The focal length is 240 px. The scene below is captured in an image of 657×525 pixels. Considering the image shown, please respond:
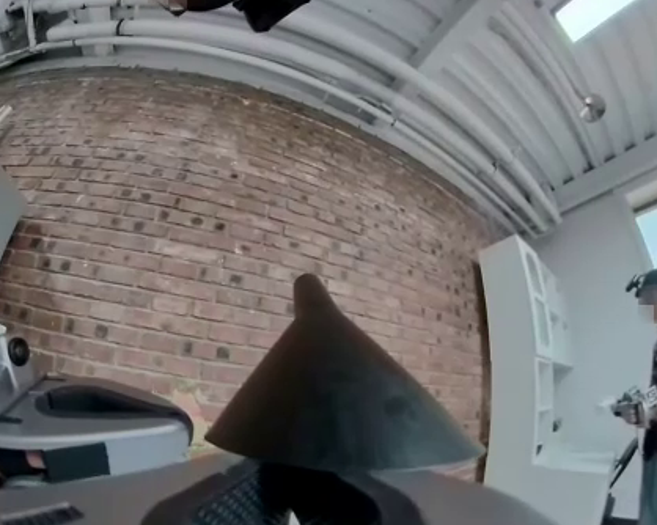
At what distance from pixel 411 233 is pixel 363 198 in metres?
0.312

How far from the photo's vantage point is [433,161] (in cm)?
175.0

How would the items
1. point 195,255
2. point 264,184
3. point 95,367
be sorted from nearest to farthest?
point 95,367, point 195,255, point 264,184

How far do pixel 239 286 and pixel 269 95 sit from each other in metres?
1.148

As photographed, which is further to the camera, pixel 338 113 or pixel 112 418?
pixel 338 113

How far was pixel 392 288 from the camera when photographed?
3.407 ft

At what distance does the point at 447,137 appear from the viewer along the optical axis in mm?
1473

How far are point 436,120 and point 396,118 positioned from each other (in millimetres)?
239

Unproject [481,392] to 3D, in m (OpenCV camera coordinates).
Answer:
(0.906, 0.687, 1.128)

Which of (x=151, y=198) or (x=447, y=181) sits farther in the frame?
(x=447, y=181)

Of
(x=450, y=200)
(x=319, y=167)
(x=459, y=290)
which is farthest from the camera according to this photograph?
(x=450, y=200)

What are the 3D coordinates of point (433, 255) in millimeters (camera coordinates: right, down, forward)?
(573, -52, 1295)

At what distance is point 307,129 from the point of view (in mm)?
1219

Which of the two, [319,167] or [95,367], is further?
[319,167]

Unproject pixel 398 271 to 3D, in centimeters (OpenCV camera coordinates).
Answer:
(32.3, 3.4, 110.1)

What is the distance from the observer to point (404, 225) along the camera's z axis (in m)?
1.260

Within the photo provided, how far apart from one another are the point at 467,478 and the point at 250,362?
1.332 metres

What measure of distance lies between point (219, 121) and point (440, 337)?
1443mm

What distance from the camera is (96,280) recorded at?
0.509 meters

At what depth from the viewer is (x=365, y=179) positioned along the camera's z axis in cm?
125.4

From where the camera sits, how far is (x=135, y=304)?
54.3cm

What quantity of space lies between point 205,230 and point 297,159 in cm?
56.6

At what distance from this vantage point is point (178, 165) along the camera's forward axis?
78.9 cm
